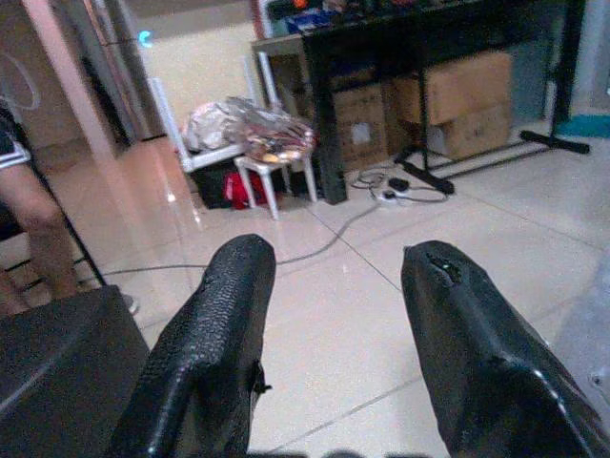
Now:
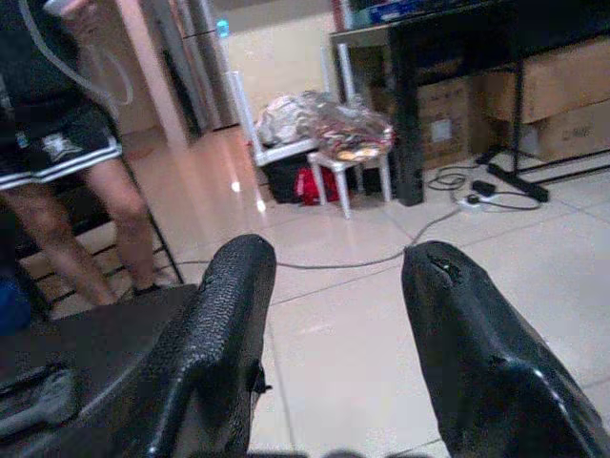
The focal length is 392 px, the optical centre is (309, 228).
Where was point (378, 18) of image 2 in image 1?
[295, 28]
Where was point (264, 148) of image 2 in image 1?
[191, 154]
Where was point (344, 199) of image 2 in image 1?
[272, 201]
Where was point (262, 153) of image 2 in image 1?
[189, 159]
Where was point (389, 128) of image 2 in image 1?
[309, 131]
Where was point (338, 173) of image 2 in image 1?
[264, 175]
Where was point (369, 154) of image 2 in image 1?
[292, 156]
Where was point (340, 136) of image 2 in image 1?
[264, 140]
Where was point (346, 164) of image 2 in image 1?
[271, 167]
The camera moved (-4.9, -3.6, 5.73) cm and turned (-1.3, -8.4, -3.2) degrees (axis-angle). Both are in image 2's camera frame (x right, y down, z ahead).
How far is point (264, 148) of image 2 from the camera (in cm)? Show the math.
In image 1: (191, 154)
Lens distortion: small
Without the rotation = (191, 154) rotated by (1.3, 8.4, 3.2) degrees = (255, 142)
Parallax in x = 255 - 264 = -9 px, too small to triangulate
Depth by eye ≈ 182.6 cm
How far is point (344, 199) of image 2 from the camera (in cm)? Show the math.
In image 1: (272, 201)
Lens distortion: small
Without the rotation = (272, 201) rotated by (1.3, 8.4, 3.2) degrees = (331, 192)
Parallax in x = 331 - 344 = -13 px
Pixels from centre = 331 - 309 = 22 px
Depth = (focal length · move right - pixels from centre · move ahead) / parallax = (392 · (-4.9) - 22 · 5.73) / (-13) = (-1920.8 - 126.06) / (-13) = -2046.86 / (-13) = 157.5 cm
